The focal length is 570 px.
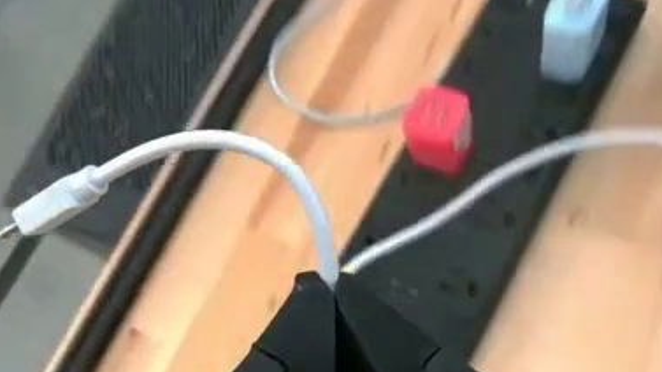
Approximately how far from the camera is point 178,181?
0.440 m

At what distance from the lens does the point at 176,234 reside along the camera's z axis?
1.427 feet

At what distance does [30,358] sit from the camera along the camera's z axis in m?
1.345

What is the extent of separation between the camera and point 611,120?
38.0cm

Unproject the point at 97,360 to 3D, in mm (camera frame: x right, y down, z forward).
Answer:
(-172, 129, 401)

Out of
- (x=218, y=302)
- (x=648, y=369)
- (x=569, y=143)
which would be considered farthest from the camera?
(x=218, y=302)

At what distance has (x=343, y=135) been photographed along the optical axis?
0.431 meters

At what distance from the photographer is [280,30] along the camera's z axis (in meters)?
0.494

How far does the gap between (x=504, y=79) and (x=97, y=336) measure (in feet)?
1.099

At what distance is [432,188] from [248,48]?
21.3 centimetres

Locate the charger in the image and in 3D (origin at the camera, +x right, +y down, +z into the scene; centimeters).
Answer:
(571, 28), at (13.6, -8.9, 33.8)

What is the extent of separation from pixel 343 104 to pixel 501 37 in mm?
121

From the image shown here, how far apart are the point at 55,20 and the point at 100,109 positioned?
1.354m

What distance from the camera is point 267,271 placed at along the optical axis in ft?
1.309

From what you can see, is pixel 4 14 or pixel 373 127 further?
pixel 4 14

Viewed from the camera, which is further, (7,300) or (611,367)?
(7,300)

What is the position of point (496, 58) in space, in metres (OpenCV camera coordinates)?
(0.110, -0.085, 0.396)

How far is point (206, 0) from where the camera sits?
76.7 centimetres
